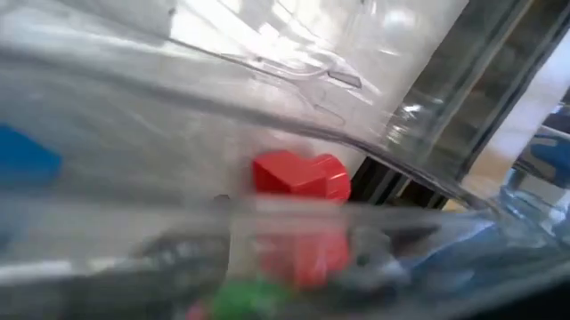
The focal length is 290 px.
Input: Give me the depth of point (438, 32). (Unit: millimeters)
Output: Around 154 mm.
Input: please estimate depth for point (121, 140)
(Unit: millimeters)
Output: Around 106 mm.
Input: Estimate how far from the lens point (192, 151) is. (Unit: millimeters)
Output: Around 119 mm.
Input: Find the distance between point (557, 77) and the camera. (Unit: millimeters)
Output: Around 217 mm.
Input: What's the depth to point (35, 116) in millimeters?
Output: Around 92 mm.
